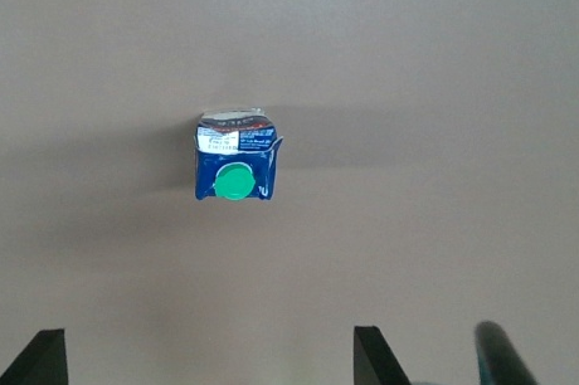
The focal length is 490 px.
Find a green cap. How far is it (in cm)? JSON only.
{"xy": [234, 181], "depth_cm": 41.6}
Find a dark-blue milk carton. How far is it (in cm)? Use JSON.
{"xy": [237, 142], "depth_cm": 41.2}
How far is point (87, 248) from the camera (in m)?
0.654
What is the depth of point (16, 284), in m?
0.667
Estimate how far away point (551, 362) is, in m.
0.689
